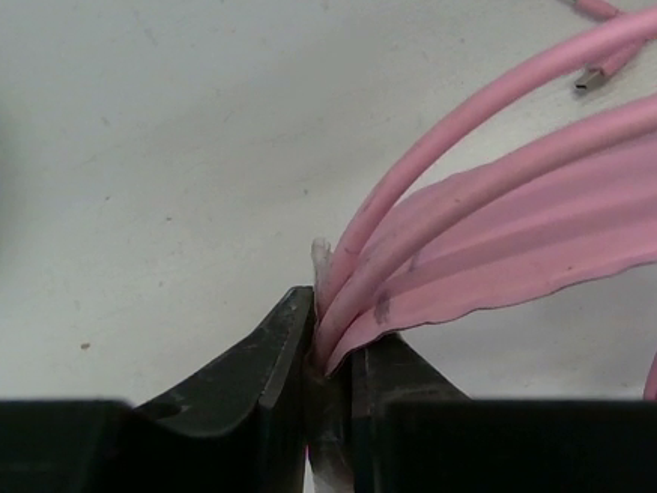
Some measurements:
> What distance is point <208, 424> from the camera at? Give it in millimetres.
70 mm
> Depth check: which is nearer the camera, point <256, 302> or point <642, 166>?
point <642, 166>
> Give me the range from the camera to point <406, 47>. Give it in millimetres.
358 mm
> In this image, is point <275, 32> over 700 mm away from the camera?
nope
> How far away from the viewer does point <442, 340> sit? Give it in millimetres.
354 mm
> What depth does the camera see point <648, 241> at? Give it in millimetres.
94 mm
